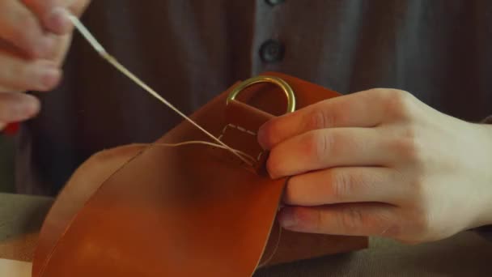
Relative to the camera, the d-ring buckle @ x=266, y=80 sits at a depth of 43 centimetres.
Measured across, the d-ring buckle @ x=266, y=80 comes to 3 centimetres.
